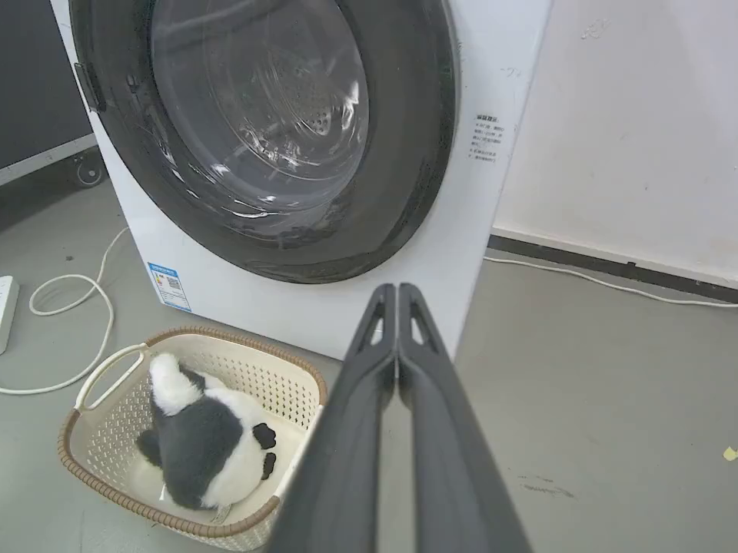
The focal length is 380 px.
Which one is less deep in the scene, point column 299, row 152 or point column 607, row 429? point column 299, row 152
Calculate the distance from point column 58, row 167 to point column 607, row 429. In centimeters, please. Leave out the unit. 168.6
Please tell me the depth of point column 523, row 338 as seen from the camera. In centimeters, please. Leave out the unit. 81.3
